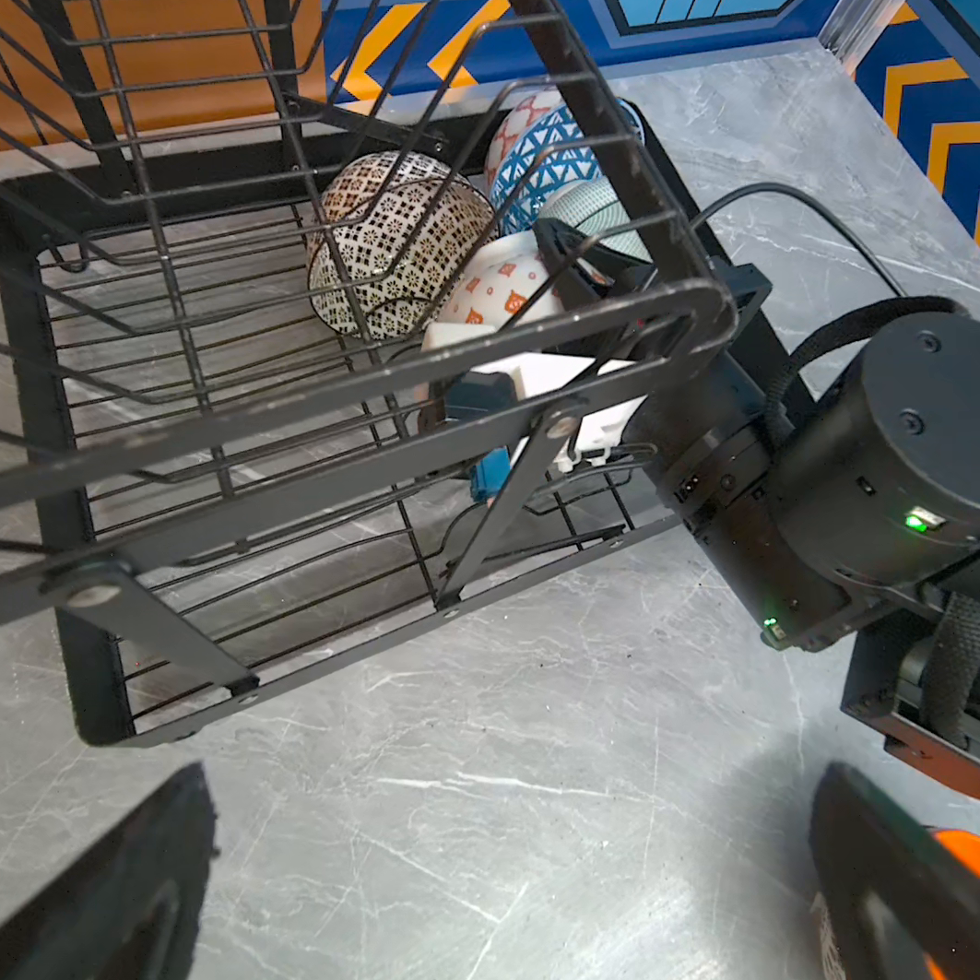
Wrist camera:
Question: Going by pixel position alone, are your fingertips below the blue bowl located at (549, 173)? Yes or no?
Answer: Yes

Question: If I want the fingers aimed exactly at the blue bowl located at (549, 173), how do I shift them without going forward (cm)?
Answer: 2 right; 6 up

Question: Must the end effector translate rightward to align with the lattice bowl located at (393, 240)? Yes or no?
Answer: No

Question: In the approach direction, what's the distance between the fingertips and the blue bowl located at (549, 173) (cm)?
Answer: 35

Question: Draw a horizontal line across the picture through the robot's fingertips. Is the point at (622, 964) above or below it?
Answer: Below

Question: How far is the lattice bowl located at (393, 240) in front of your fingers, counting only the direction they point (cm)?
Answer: 29

